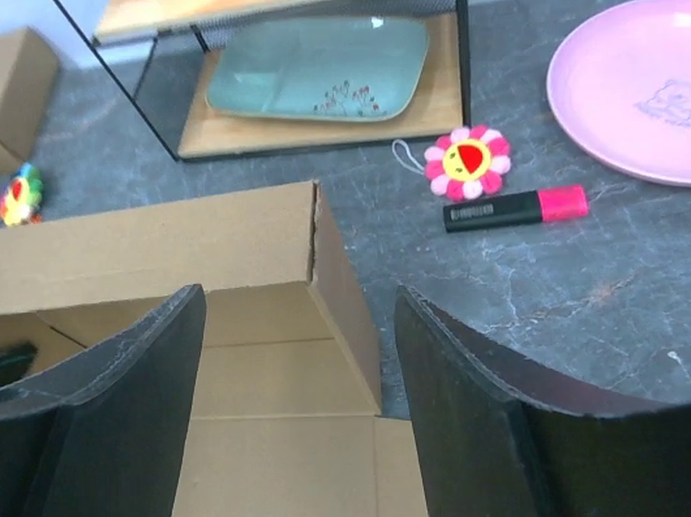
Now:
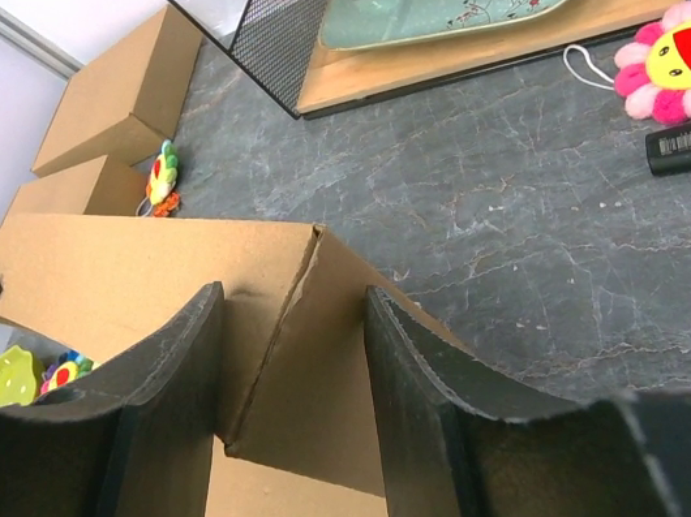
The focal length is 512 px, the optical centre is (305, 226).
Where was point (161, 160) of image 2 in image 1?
[22, 183]
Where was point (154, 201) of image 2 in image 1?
[10, 222]
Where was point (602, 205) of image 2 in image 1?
[418, 249]
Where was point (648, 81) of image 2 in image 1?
[443, 172]
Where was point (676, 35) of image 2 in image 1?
[458, 147]
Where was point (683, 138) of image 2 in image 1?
[463, 211]
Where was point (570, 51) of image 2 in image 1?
[396, 144]
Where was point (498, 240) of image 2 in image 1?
hidden
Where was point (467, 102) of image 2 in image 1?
[325, 168]
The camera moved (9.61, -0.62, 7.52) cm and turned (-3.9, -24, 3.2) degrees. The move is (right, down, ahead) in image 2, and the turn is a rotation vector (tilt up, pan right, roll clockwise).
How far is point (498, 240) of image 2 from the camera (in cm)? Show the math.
Same point in image 1: hidden, so can't triangulate
Estimated depth: about 29.7 cm
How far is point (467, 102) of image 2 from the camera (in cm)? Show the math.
Same point in image 1: (325, 168)
Lens distortion: small
Without the rotation = (325, 168) rotated by (3.9, 24, -3.2) degrees = (554, 115)
Shift in x = 554 - 467 = 87 px
Pixels from centre = 554 - 305 = 249 px
Depth = (focal length * move right - pixels from centre * move ahead) / shift = (512 * 9.61 - 249 * 7.52) / 87 = (4920.32 - 1872.48) / 87 = 3047.84 / 87 = 35.0 cm
